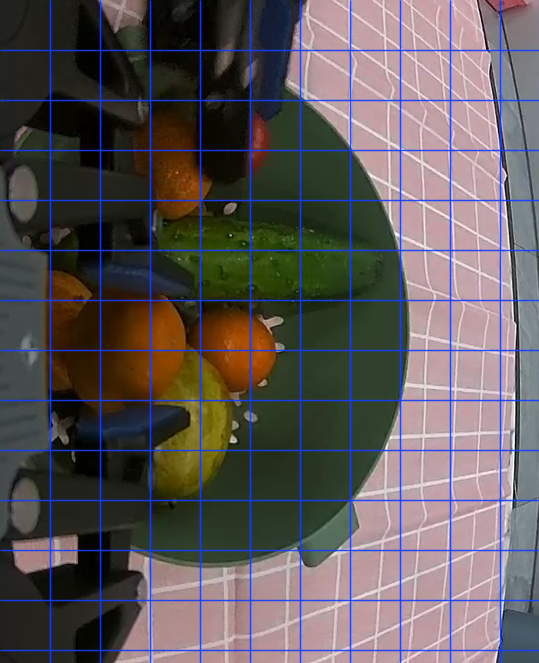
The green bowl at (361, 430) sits nine inches from the camera.
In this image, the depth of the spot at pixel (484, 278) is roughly nineteen inches.
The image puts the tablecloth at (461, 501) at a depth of seventeen inches.
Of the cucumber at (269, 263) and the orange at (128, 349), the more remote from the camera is the cucumber.
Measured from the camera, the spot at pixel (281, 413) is ten inches away.
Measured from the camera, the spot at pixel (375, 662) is thirteen inches away.
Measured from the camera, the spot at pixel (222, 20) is four inches away.
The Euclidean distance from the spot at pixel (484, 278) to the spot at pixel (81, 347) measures seventeen inches.
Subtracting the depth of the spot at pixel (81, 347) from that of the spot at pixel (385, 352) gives four inches.
